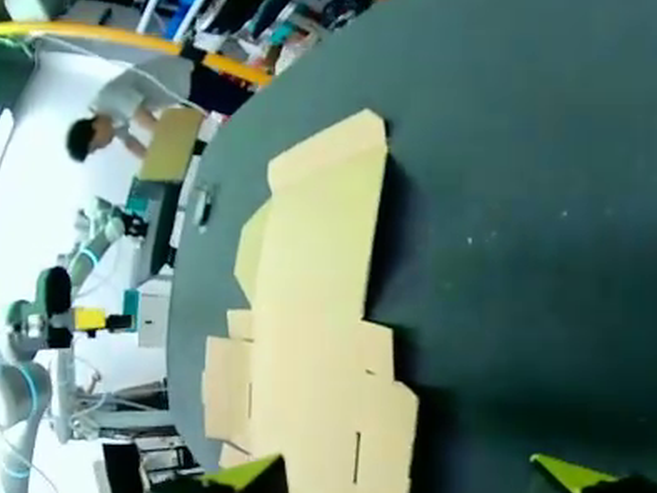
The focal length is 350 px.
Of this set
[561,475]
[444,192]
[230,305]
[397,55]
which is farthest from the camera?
[230,305]

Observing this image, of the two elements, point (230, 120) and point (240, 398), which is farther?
point (230, 120)

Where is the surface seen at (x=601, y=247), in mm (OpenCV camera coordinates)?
(133, -7, 136)

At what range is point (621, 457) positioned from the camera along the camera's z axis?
9.6 cm

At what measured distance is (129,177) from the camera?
9.540 feet

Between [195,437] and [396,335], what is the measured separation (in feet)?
1.732

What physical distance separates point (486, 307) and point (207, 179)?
71.0 centimetres

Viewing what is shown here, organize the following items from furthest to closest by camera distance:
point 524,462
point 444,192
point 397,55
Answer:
point 397,55
point 444,192
point 524,462

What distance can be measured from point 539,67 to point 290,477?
41.3 centimetres

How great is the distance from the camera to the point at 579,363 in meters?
0.130

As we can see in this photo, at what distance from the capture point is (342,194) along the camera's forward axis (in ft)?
1.024

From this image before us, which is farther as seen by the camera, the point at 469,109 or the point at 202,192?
the point at 202,192

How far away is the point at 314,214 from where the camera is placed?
0.342 meters

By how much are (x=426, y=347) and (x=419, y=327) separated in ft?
0.047

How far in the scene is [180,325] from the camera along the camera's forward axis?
2.312 feet

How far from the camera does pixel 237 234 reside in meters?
0.509

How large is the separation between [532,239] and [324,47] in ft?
1.405

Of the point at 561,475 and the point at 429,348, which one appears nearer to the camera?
the point at 561,475

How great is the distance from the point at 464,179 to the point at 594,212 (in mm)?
89

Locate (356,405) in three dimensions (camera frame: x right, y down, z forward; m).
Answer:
(0.018, 0.119, 0.242)

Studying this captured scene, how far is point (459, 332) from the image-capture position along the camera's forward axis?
0.191 metres

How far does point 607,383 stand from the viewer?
11.5 centimetres

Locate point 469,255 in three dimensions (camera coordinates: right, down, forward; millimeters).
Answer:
(84, 4, 198)
